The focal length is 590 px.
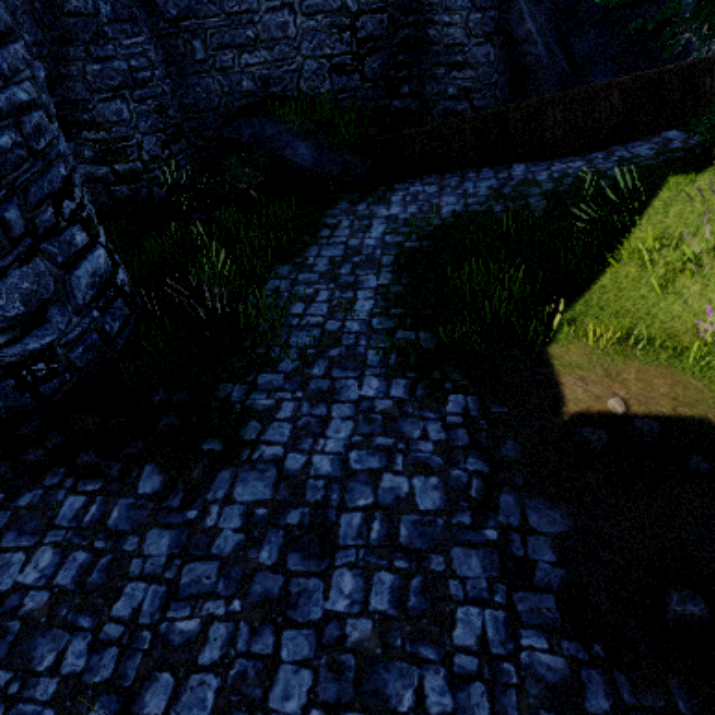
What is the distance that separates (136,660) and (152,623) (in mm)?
305

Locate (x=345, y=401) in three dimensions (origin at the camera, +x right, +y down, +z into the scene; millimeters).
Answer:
(-165, 507, 6897)

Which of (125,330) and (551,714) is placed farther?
(125,330)

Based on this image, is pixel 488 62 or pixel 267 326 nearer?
pixel 267 326

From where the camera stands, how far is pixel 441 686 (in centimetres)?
419

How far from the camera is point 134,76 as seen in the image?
451 inches

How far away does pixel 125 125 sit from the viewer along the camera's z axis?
1158cm

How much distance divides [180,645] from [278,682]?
863 millimetres

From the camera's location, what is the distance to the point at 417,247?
33.4 feet

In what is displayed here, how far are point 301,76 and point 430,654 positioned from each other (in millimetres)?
13379

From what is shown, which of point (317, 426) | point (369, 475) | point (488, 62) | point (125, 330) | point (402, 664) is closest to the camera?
point (402, 664)

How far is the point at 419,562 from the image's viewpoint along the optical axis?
5.02 m

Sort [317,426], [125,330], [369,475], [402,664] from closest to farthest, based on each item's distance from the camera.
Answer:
[402,664] → [369,475] → [317,426] → [125,330]

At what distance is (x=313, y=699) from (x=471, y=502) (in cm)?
224

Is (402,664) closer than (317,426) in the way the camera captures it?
Yes

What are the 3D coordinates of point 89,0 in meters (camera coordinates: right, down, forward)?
(-5.03, -6.66, 10.78)

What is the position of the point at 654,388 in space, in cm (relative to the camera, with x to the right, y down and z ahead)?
(334, 35, 697)

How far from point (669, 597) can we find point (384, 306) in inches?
202

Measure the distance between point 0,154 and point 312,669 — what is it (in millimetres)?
6112

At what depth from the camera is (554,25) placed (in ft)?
48.2

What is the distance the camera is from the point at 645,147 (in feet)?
37.6

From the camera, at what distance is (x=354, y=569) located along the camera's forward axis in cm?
499

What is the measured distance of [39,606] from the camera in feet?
15.9
